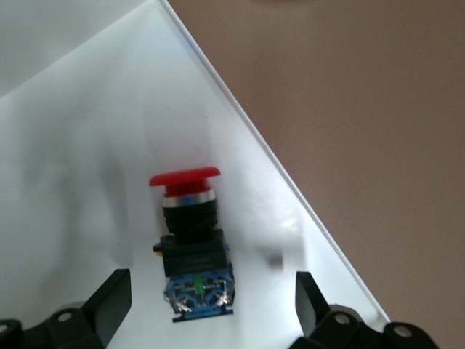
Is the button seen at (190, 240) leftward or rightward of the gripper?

left

